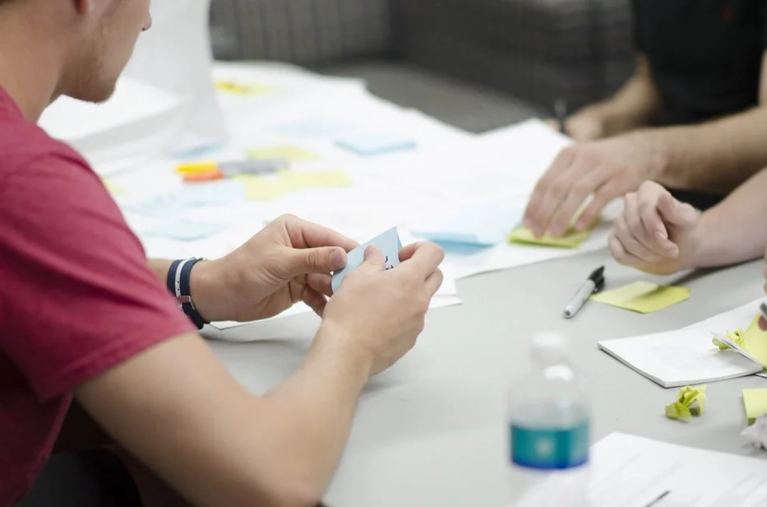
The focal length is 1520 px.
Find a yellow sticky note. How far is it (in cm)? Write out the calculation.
Location: (643, 296)
Edge pixels: (591, 298), (689, 295)
Span in the image = sqrt((689 - 591)**2 + (298 - 295)**2) = 98 px
Real span ~ 9.8 cm
Distance from the camera = focal length * real span / span in the image = 1520 * 9.8 / 98 = 152.0 cm
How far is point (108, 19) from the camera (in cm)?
131.6
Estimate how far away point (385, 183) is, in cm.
188.7
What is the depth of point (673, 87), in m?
2.162
